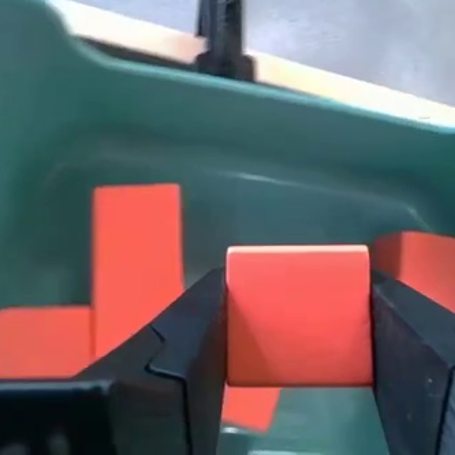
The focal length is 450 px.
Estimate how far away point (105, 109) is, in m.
0.164
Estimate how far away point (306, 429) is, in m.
0.187
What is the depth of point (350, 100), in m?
0.212
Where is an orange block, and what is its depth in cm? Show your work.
Location: (298, 286)
Endpoints: (299, 246), (299, 385)
Span in pixels = 385 - 246 = 139 px
Real span ≈ 2.8 cm
Distance = focal length * real span / span in pixels = 450 * 2.8 / 139 = 9.1 cm
